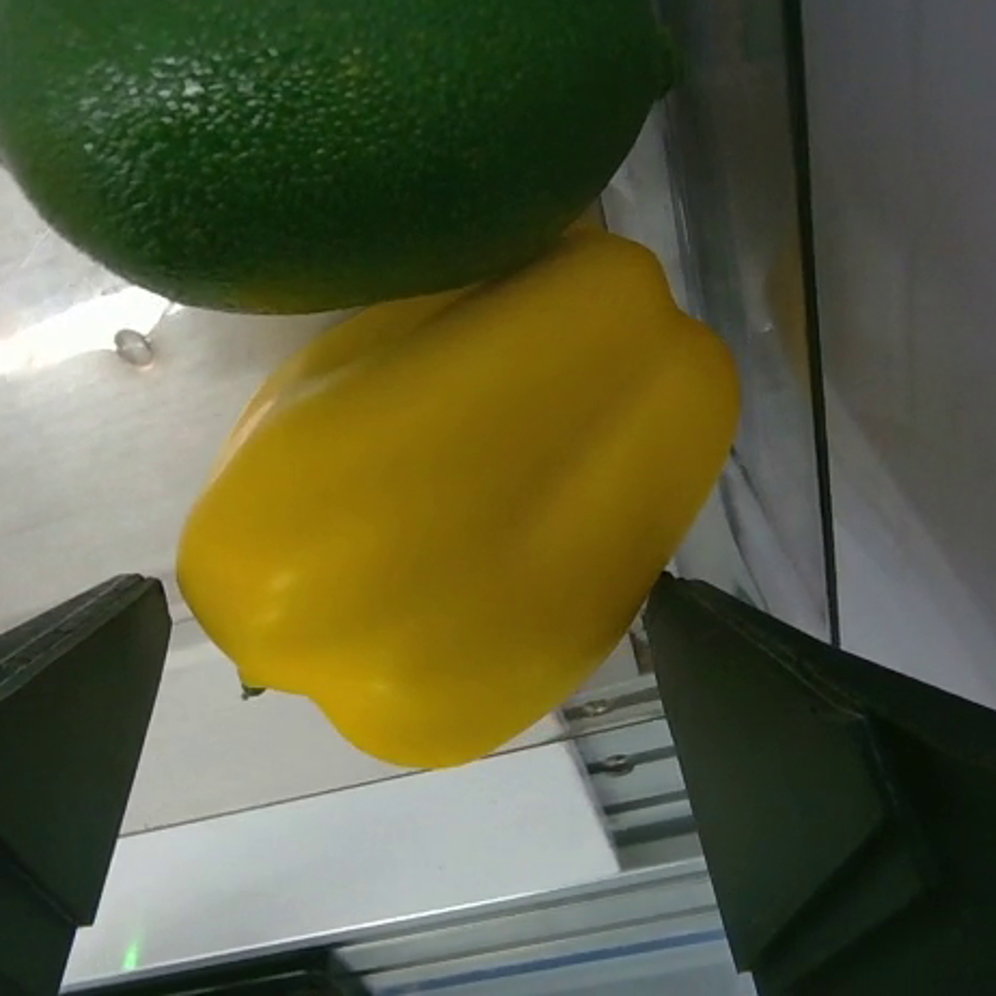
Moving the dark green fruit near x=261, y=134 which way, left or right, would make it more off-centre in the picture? Left.
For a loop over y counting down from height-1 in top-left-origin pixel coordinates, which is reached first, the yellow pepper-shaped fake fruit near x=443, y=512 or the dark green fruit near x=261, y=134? The yellow pepper-shaped fake fruit.
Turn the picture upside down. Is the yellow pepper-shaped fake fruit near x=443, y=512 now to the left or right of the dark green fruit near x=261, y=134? Left.
